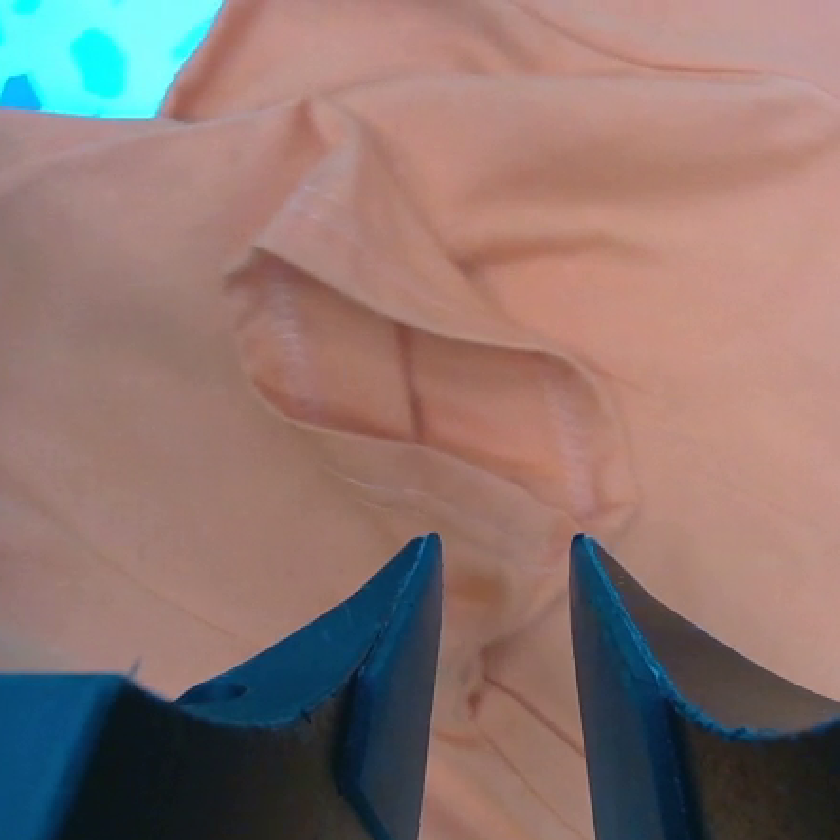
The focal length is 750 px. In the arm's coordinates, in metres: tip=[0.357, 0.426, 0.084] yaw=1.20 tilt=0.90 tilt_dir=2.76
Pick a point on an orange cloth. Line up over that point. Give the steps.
Orange cloth: at (715, 285)
Going straight down, the gripper lands at: (502, 533)
Offset right in the image ≈ 0.061 m
Offset up in the image ≈ 0.072 m
Image right, in the arm's axes = (cos(yaw), sin(yaw)) = (cos(1.20), sin(1.20)) = (0.362, 0.932)
Image up, in the arm's axes = (-sin(yaw), cos(yaw)) = (-0.932, 0.362)
Move = offset right * image right + offset up * image up = 0.061 * (0.362, 0.932) + 0.072 * (-0.932, 0.362) = (-0.045, 0.083) m
Target = tip + move = (0.357, 0.426) + (-0.045, 0.083) = (0.312, 0.509) m
Length of the move = sqrt((-0.045)^2 + 0.083^2) = 0.094 m
Lined up before moving (within 0.02 m)? 0.094 >= 0.02, so no
